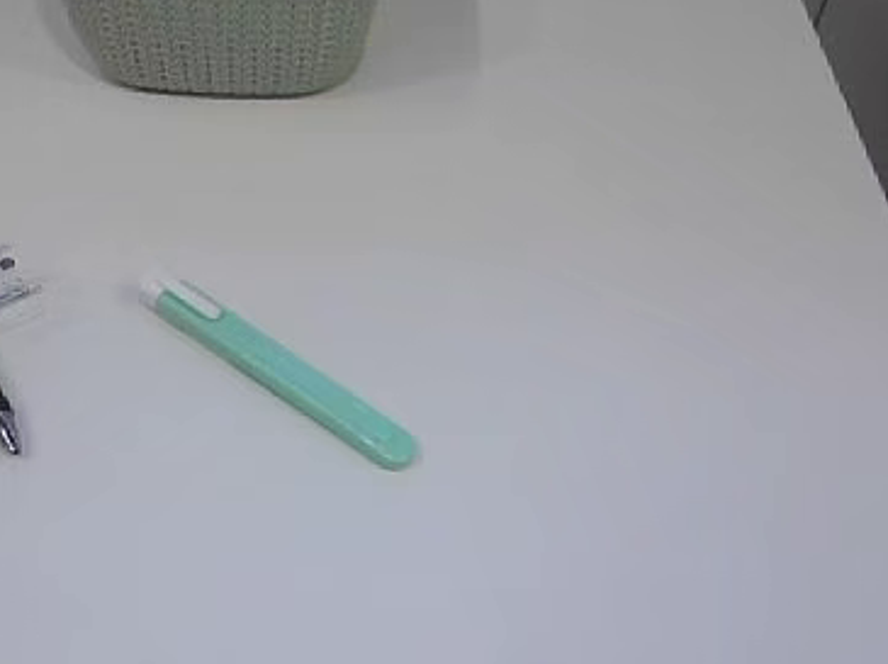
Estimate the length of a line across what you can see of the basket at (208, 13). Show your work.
True span: about 12.9 cm
Opposite edges: (71, 13), (371, 13)
Span in pixels = 371 - 71 = 300 px
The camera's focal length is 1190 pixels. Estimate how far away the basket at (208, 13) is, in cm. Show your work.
Distance = focal length * true span / span in pixels = 1190 * 12.9 / 300 = 51.2 cm
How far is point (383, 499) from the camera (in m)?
0.412
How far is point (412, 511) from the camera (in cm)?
40.9
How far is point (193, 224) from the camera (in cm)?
49.3
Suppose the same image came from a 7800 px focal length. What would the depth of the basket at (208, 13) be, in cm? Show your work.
Distance = focal length * true span / span in pixels = 7800 * 12.9 / 300 = 335.4 cm
